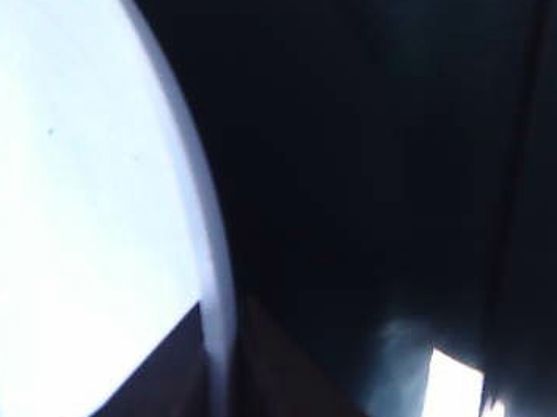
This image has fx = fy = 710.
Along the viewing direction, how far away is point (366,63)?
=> Approx. 12.4 centimetres
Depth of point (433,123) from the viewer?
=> Approx. 12.0 centimetres
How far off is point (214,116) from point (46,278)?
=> Approx. 5.2 centimetres
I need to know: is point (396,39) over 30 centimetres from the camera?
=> No
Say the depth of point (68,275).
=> Approx. 14.8 centimetres
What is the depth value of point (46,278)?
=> Approx. 15.2 centimetres
